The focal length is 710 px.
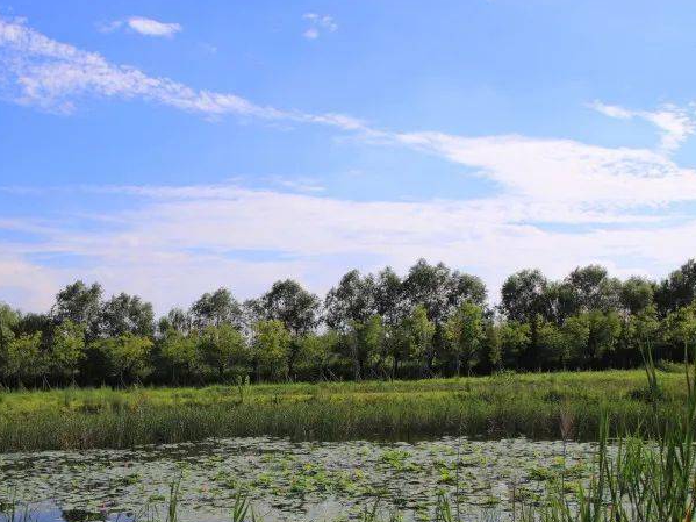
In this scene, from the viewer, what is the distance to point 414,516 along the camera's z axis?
8.29 m

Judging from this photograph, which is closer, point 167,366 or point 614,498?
point 614,498

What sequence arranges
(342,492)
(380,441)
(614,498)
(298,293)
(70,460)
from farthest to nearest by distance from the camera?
(298,293) > (380,441) > (70,460) > (342,492) > (614,498)

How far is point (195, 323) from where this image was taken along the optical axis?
66106 mm

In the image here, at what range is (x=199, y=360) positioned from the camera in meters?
42.8

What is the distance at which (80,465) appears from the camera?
43.2 ft

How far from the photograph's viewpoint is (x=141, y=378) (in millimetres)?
43492

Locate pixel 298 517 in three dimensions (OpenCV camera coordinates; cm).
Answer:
(-59, 306, 822)

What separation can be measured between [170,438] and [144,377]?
2827 centimetres

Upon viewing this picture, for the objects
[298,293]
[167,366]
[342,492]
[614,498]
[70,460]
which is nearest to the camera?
[614,498]

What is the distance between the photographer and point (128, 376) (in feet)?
145

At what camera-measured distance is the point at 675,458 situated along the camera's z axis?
2545mm

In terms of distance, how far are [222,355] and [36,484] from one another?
30.5m

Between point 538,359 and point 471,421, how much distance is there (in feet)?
105

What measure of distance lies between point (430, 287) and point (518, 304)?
8271mm

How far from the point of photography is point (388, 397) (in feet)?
82.9

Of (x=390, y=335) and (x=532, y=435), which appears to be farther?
(x=390, y=335)

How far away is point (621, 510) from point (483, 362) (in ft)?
157

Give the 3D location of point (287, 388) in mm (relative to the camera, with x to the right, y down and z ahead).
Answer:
(-2780, 5890, 32071)

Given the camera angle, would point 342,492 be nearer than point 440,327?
Yes

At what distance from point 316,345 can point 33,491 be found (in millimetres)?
36587

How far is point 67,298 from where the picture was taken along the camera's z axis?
61105 millimetres

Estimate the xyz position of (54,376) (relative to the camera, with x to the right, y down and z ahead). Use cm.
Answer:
(-1925, 754, 4406)
